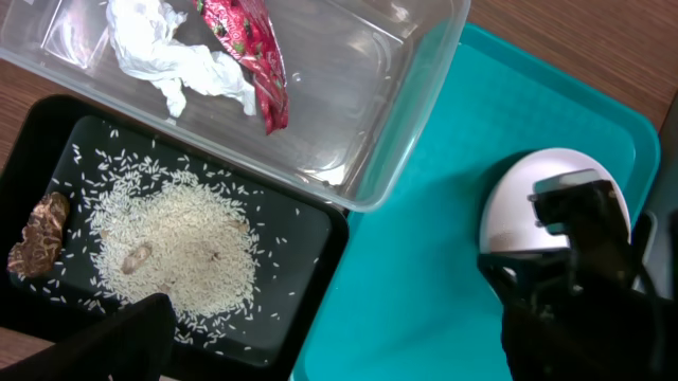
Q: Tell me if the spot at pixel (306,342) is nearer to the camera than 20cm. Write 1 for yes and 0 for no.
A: 0
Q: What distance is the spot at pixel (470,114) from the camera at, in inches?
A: I'd say 14.0in.
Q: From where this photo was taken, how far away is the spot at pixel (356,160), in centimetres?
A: 34.0cm from the camera.
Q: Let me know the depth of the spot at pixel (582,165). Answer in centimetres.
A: Its depth is about 36.5cm.
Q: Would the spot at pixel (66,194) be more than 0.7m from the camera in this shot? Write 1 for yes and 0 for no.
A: 0
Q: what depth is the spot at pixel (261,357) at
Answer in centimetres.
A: It's about 33.7cm away.
